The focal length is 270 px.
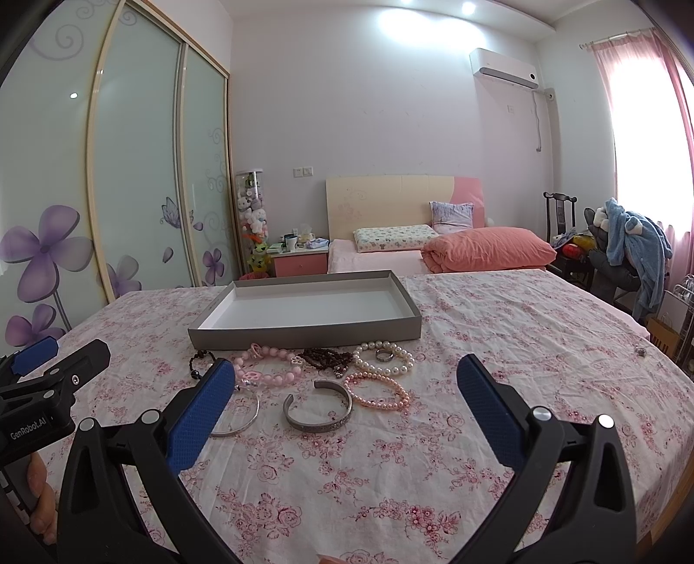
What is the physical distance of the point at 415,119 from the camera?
2104mm

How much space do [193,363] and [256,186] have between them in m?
2.091

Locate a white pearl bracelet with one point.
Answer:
[385, 357]

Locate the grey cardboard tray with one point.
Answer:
[303, 336]

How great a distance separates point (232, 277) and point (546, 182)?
3497 mm

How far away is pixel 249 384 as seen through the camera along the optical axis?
10.71 inches

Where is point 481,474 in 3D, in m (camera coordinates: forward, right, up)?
(0.147, 0.105, -0.150)

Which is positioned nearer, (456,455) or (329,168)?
(456,455)

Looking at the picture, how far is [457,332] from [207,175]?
6.836ft

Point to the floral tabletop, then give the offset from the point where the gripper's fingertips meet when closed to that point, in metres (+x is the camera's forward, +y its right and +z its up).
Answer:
(498, 313), offset (0.261, 0.251, -0.015)

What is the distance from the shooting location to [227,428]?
21.2cm

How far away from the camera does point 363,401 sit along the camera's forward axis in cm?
24.4

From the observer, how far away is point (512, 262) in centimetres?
118.2

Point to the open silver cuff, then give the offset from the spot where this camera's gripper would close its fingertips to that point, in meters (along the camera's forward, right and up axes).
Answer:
(317, 405), offset (0.116, -0.030, -0.087)

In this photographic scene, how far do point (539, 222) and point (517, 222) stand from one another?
359 millimetres

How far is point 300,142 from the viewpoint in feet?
7.081

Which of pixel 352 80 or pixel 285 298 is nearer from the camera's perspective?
pixel 285 298

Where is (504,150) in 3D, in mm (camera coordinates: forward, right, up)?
(2186, 1647, 1367)

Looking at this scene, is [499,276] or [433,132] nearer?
[499,276]

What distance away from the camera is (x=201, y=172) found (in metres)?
1.672

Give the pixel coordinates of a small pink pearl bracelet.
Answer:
[382,390]

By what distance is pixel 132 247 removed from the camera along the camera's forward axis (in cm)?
101.2

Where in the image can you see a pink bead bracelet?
[269, 367]
